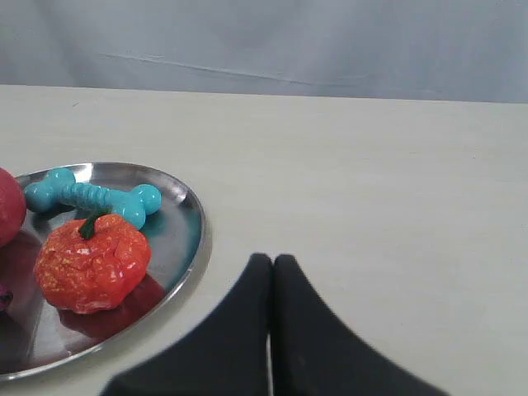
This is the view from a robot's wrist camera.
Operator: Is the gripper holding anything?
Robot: No, the gripper isn't holding or touching anything.
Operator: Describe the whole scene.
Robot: A shiny metal plate sits at the left of a pale, mostly empty surface, with a teal bone-shaped toy and a red tomato-like object on it. Another rounded red object and a small dark purplish item are partly cut off at the left edge. The dark gripper points in from the bottom, and a plain bluish-grey backdrop is behind the surface.
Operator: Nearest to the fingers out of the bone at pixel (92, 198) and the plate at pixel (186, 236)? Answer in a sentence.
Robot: The closer one is the plate.
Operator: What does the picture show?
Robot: A round metal plate on a pale surface holds a teal bone-shaped toy, a red tomato-like object and other items partly cut off at the left edge.
